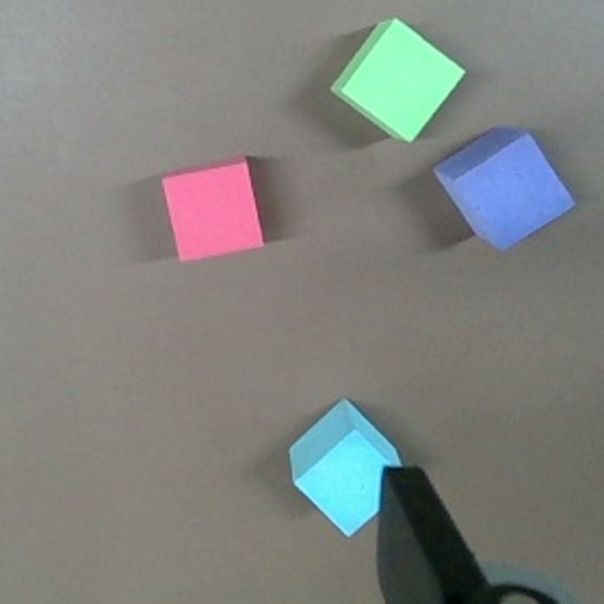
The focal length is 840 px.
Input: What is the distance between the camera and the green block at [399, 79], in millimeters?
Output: 567mm
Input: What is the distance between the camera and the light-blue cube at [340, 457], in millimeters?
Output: 606mm
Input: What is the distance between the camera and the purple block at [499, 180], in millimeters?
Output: 574mm
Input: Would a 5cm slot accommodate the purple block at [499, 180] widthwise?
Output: no
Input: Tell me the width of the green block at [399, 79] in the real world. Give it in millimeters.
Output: 65mm
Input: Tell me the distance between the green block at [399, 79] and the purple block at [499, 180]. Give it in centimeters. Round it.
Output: 10cm
